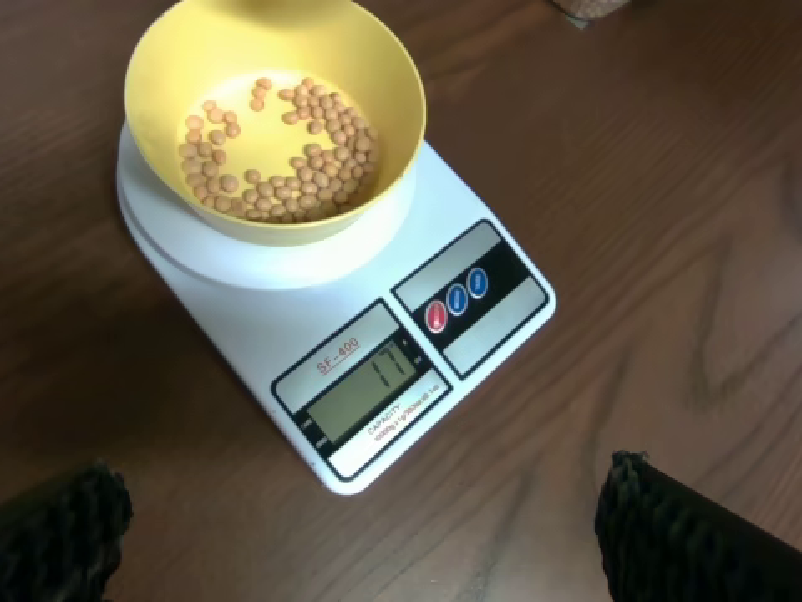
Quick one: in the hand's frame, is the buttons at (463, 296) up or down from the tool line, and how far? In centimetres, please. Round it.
down by 4 cm

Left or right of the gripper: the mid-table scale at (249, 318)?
left

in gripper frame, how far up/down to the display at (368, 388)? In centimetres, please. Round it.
down by 7 cm

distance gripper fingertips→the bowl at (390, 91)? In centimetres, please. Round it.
20 cm

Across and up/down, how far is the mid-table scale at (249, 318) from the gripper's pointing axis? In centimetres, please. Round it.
left by 5 cm / down by 4 cm

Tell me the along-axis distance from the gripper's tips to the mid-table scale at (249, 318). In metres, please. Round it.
0.15 m

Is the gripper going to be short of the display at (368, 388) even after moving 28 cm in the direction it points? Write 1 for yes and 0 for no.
0

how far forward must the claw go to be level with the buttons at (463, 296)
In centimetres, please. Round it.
17 cm

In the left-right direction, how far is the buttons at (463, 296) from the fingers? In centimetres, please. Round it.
right by 5 cm

